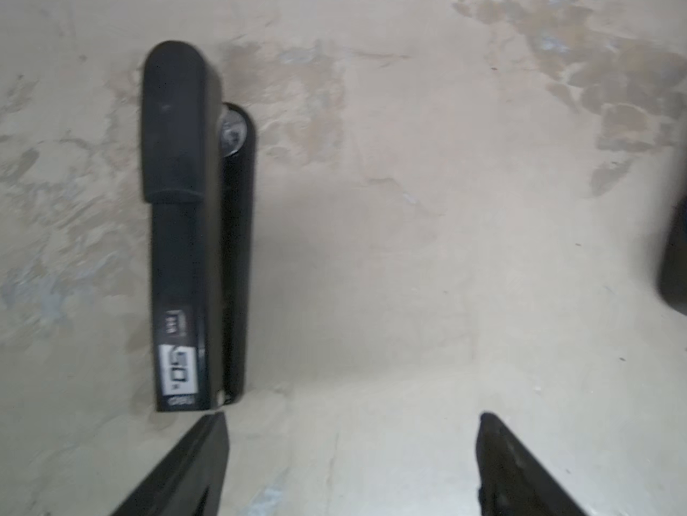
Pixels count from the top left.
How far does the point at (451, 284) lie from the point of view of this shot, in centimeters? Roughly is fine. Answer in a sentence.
Looking through the camera, the point at (451, 284) is about 20 centimeters away.
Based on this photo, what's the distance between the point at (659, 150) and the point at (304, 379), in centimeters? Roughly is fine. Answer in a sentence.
Between the point at (659, 150) and the point at (304, 379), the distance is 24 centimeters.
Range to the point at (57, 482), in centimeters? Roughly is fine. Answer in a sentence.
From the viewpoint of this photo, the point at (57, 482) is 18 centimeters away.
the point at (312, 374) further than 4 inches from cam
Yes
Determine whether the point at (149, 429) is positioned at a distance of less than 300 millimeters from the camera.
Yes
